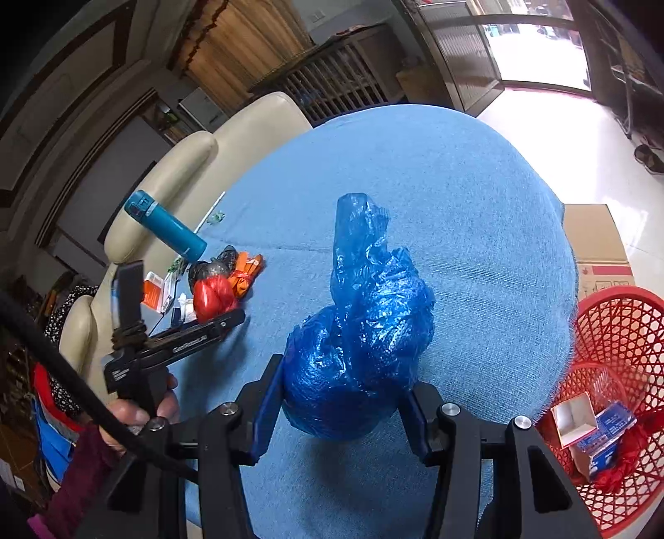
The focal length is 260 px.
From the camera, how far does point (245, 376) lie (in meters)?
0.252

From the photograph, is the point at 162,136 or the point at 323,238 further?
the point at 162,136

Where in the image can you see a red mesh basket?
(618, 373)

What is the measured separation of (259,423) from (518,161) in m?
0.327

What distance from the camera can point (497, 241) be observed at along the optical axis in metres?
0.180

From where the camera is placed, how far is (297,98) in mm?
1920

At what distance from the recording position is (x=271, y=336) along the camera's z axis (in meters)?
0.263

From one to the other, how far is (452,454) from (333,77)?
7.580 ft

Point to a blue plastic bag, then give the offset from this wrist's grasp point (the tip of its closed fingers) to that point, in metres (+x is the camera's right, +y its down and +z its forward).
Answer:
[361,332], offset (0.008, -0.023, -0.043)

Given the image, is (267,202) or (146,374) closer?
(146,374)

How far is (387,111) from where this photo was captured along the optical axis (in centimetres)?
43.6

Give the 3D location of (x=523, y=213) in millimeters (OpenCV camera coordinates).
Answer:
(168, -71, 177)

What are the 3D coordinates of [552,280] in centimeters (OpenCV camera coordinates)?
(16.2, -0.9, 14.0)

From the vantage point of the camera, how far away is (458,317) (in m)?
0.169

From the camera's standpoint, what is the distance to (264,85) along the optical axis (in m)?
1.826

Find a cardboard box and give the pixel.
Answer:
(598,245)

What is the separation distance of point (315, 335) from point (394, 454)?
0.107m

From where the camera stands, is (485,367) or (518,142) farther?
(518,142)

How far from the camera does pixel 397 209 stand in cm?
26.2

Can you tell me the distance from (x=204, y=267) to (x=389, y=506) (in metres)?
0.381
